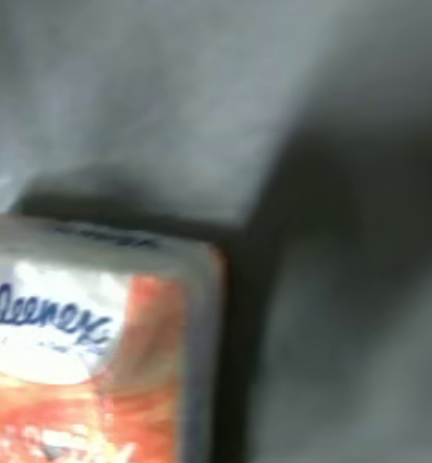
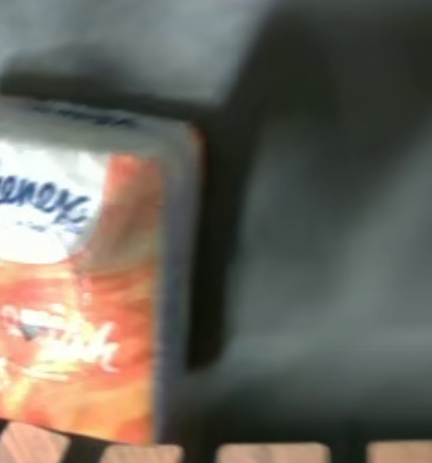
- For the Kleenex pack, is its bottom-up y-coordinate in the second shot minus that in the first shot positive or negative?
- Positive.
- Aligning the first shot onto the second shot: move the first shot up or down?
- Up.
